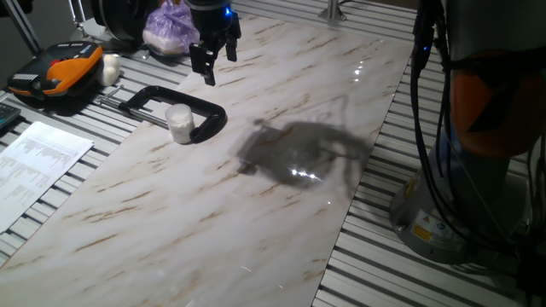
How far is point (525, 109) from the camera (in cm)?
46.4
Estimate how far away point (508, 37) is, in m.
0.446
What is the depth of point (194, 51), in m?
0.727
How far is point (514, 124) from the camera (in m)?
0.473
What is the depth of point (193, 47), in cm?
72.3
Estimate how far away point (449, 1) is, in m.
0.484
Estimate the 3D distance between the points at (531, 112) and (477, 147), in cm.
7.5
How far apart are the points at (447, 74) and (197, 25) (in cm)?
44.3
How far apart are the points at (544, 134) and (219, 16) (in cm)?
53.4
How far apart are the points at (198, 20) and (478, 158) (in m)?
0.515
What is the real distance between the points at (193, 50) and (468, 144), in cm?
49.1
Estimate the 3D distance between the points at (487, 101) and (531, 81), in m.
0.049
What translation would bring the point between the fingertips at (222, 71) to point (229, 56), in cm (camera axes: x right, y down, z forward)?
1.4, -3.6, 2.0
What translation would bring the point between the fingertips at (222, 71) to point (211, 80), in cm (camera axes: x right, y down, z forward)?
-1.7, 2.7, -4.0
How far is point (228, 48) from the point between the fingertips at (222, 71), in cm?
5.2
